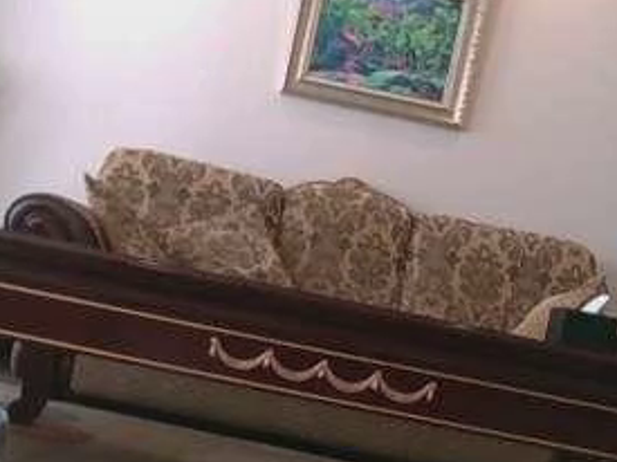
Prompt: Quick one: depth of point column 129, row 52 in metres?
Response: 3.86

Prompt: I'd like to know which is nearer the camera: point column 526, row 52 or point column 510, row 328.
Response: point column 510, row 328

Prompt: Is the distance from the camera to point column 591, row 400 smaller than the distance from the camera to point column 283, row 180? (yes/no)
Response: yes

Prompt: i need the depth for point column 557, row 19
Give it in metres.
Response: 3.89

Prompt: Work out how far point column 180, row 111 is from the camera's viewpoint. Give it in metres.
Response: 3.84

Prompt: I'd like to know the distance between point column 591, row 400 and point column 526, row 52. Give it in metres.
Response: 2.46

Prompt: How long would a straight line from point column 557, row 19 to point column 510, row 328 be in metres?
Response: 1.45

